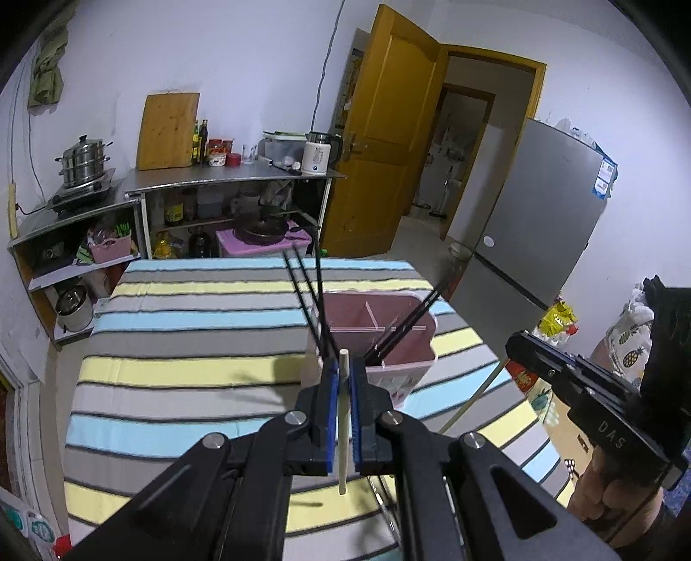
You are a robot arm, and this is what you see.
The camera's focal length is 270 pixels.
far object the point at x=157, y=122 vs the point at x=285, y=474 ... The point at x=157, y=122
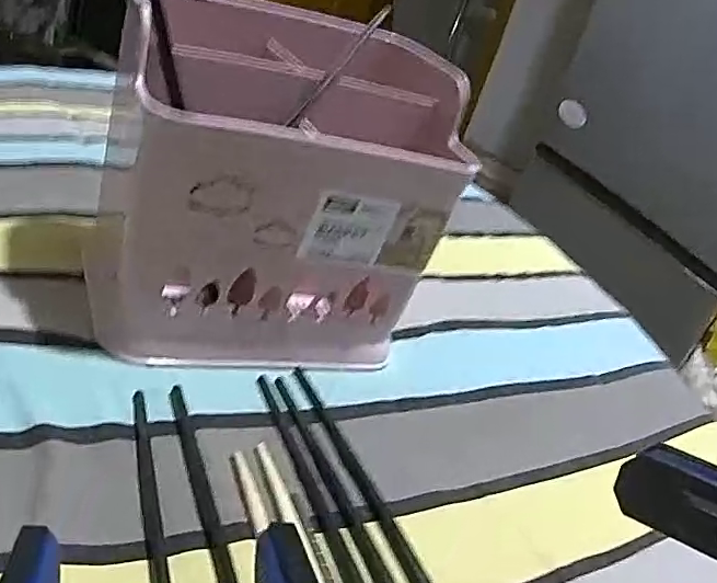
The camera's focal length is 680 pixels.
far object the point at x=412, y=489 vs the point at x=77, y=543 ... The point at x=412, y=489
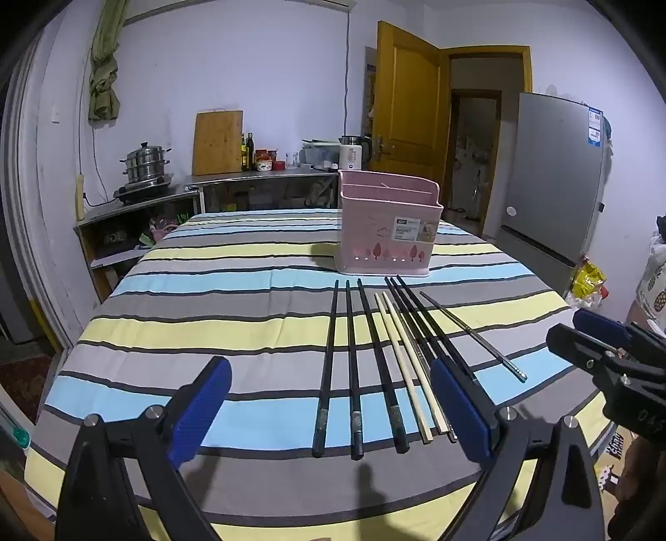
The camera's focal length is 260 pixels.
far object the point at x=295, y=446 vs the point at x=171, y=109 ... The point at x=171, y=109
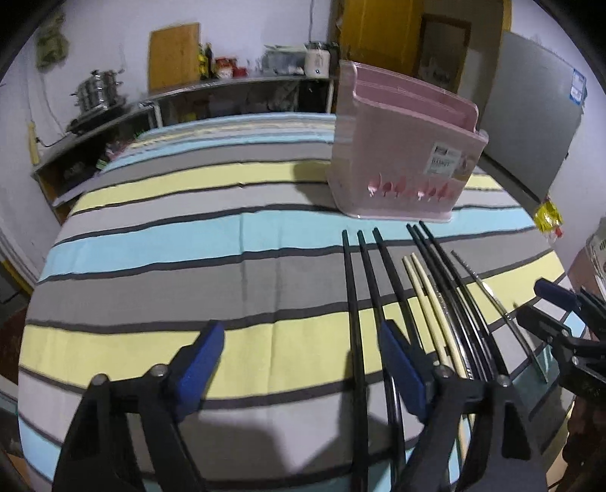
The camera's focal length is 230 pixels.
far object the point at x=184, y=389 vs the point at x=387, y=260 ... The point at x=387, y=260
